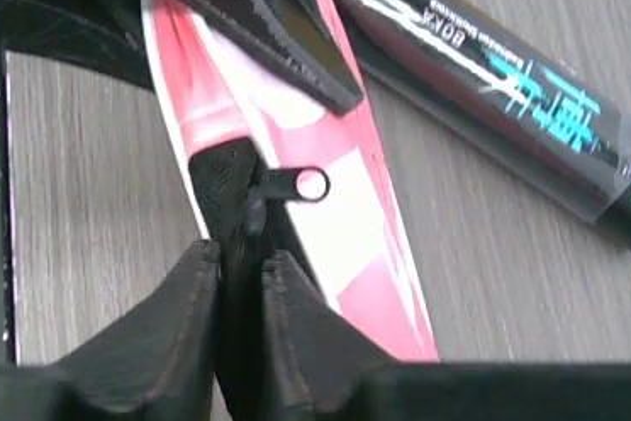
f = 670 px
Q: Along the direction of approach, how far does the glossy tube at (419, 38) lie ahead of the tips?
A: approx. 22.4 centimeters
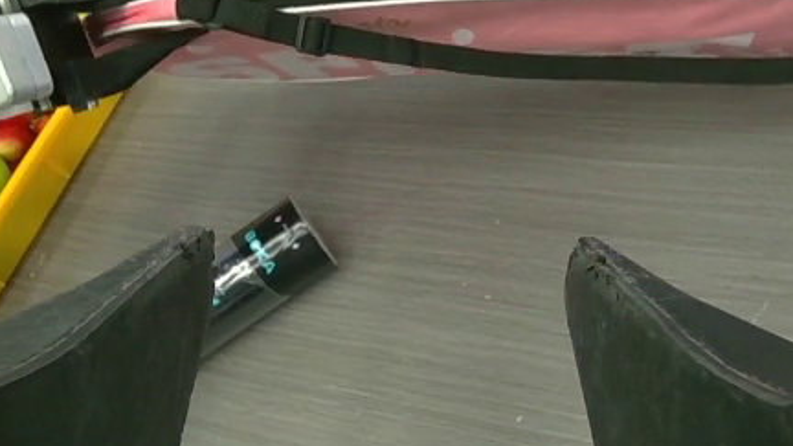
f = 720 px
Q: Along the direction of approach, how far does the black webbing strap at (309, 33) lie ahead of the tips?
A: approx. 24.6 centimeters
